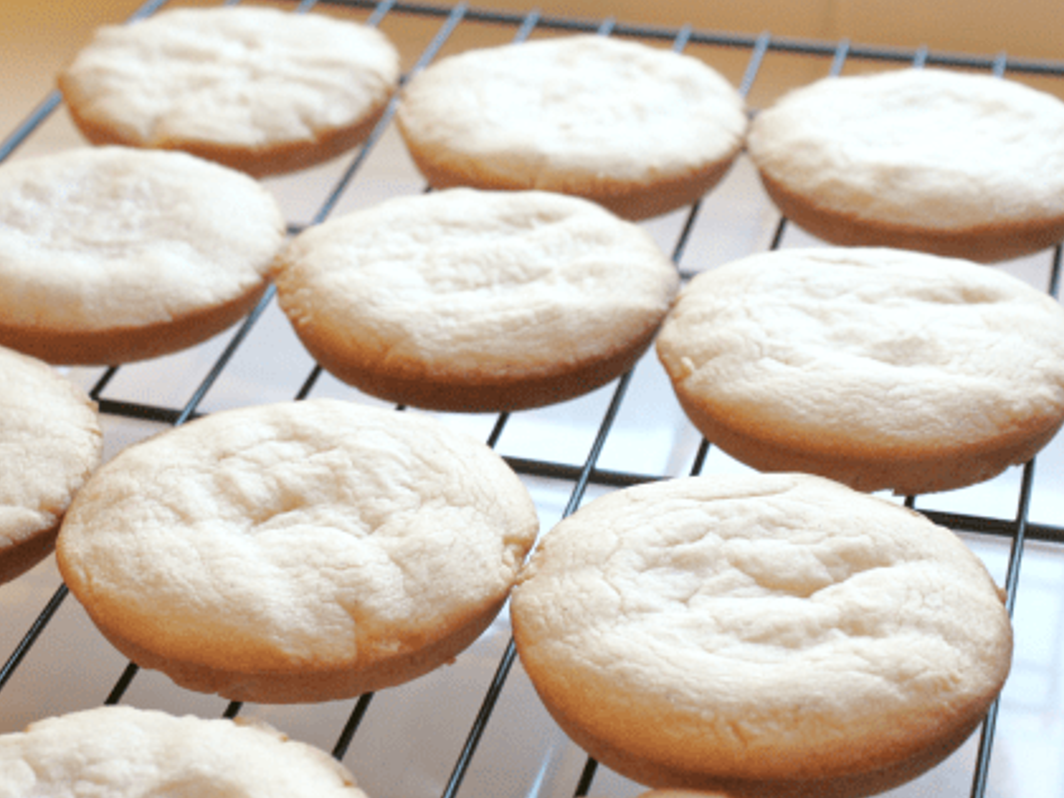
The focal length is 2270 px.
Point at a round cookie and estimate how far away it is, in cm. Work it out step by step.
Location: (761, 637)
Edge pixels: (513, 616), (1009, 657)
Apparent span = sqrt((1009 - 513)^2 + (657 - 616)^2) = 498 px
Physical span: about 7.4 cm
Distance from the camera = focal length * physical span / apparent span = 2270 * 7.4 / 498 = 33.7 cm
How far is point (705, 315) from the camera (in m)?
0.40
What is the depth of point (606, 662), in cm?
33.4
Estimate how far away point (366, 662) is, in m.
0.34
